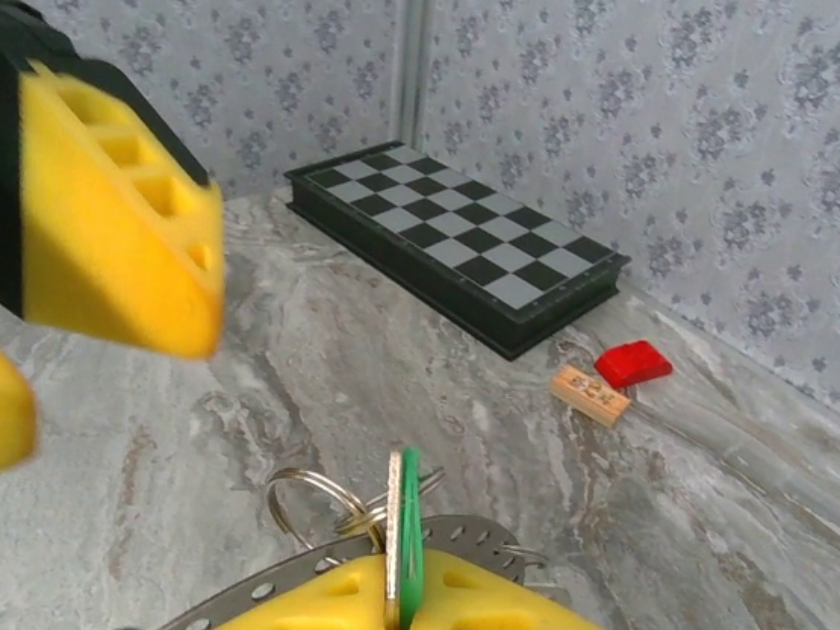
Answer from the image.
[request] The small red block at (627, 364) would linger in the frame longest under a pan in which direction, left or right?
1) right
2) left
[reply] 1
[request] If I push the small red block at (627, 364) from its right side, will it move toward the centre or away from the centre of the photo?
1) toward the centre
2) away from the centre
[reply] 1
